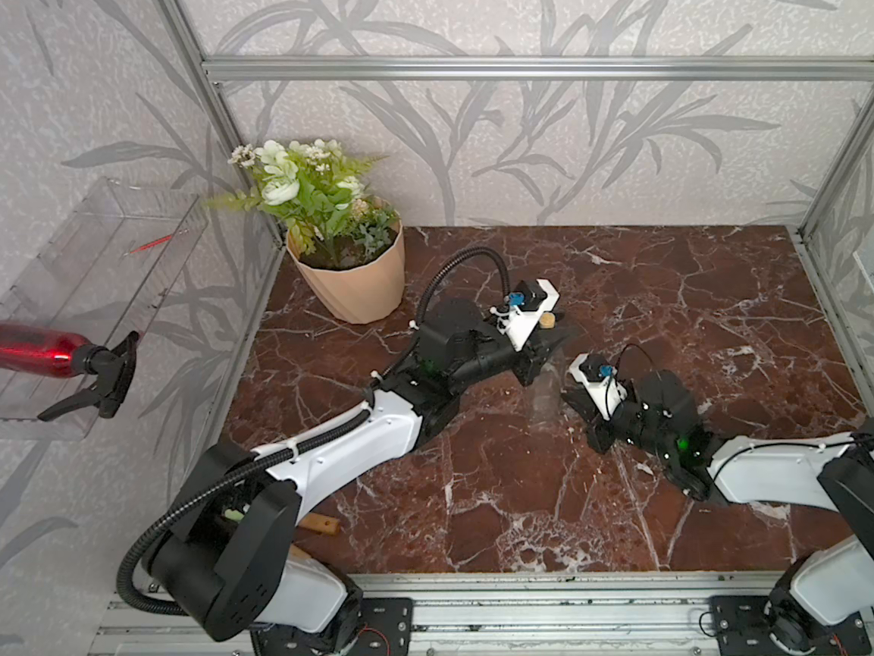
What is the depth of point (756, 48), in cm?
96.4
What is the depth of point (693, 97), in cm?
103.6
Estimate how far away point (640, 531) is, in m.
0.834
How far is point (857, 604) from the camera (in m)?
0.566
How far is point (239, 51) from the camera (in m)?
0.953
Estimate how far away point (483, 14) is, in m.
0.915
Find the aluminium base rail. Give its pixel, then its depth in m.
(433, 622), 0.766 m
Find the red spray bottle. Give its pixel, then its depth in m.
(31, 349), 0.558 m
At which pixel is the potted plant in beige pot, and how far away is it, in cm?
(347, 247), 103.7 cm
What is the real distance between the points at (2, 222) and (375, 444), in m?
0.486
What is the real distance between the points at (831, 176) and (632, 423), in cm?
73.8
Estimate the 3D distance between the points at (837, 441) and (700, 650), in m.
0.403
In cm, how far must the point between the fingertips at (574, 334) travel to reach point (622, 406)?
12.2
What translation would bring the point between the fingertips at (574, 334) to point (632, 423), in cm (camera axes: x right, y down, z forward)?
7.8, 11.9, -1.9
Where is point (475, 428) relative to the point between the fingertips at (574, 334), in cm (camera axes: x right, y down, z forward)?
-15.0, 17.5, 16.3
